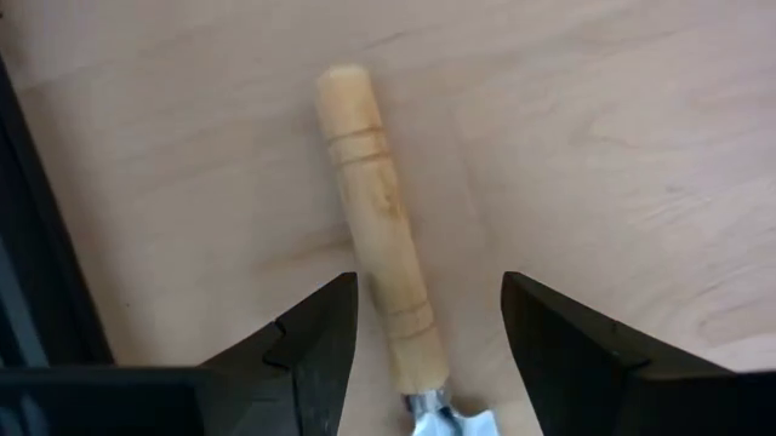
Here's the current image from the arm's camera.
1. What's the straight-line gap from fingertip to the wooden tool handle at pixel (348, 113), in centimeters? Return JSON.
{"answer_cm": 5.5}
